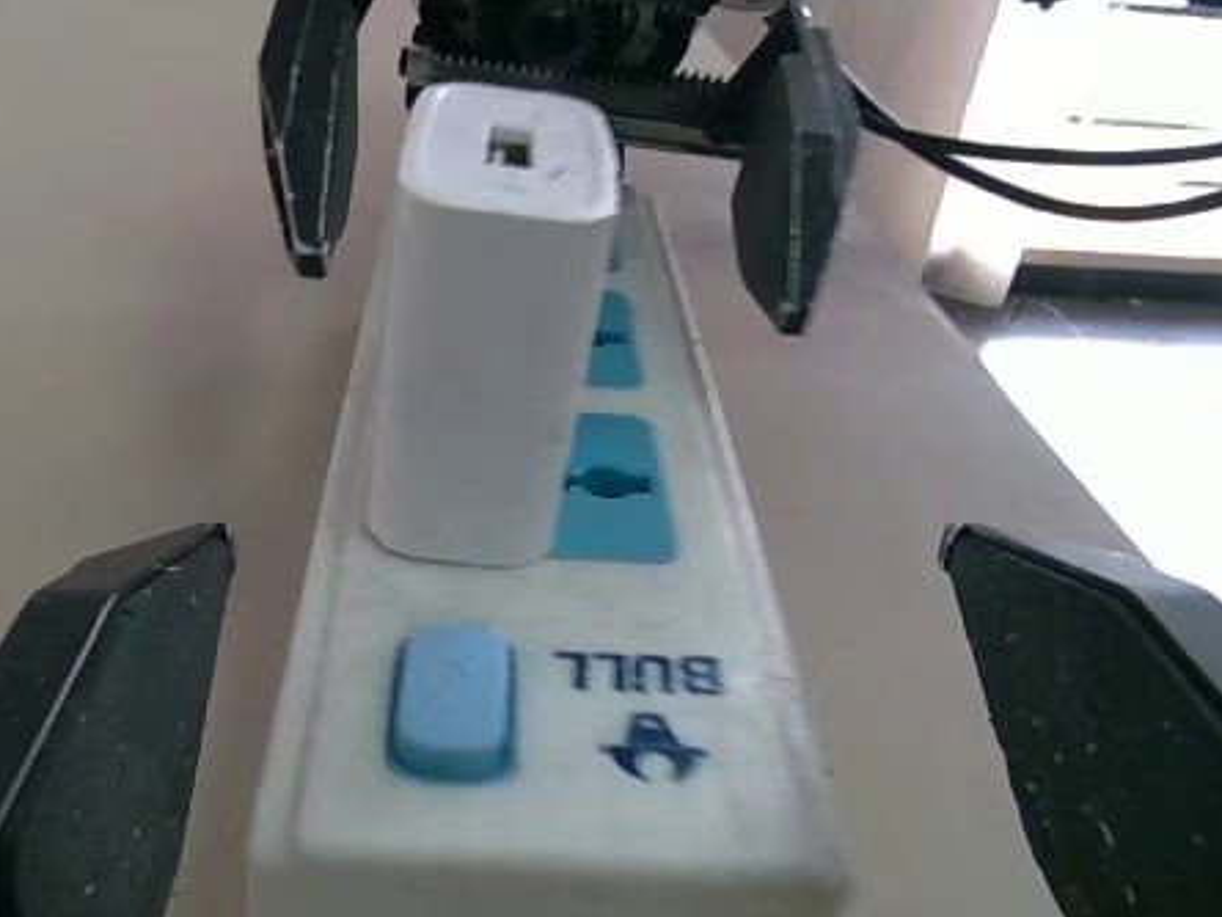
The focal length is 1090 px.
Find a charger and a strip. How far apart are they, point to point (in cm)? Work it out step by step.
Charger: at (488, 326), depth ≈ 11.2 cm
Strip: at (568, 700), depth ≈ 11.5 cm
Offset across the image ≈ 4.0 cm
Depth offset = 11.5 - 11.2 = 0.3 cm
Total distance = √(offset across the image² + depth offset²) = √(4.0² + 0.3²) = 4.0 cm
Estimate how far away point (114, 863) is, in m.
0.072
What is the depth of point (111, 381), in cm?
22.3
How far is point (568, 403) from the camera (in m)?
0.118
